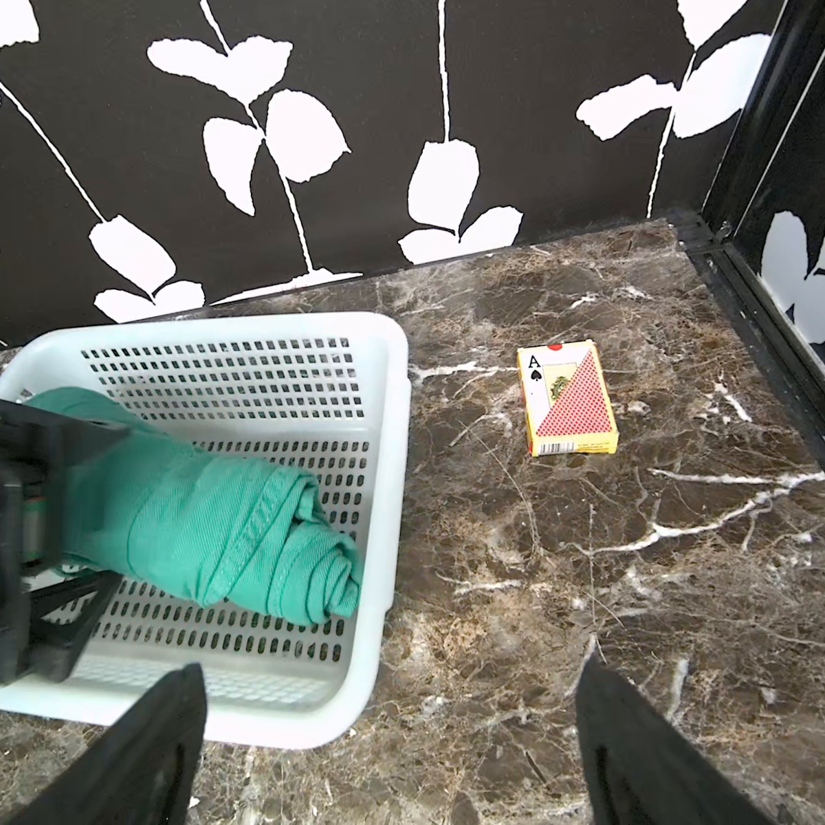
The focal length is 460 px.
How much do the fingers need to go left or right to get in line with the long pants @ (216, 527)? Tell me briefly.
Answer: 9.6 centimeters to the left, roughly.
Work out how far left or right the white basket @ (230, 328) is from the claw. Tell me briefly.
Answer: Close to 12.6 centimeters to the left.
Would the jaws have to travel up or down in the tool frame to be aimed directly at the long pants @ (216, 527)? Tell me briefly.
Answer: It's down.
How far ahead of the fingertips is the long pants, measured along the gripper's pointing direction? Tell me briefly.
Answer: About 14.5 centimeters, forward only.
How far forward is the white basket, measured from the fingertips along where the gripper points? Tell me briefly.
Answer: About 29.9 centimeters.
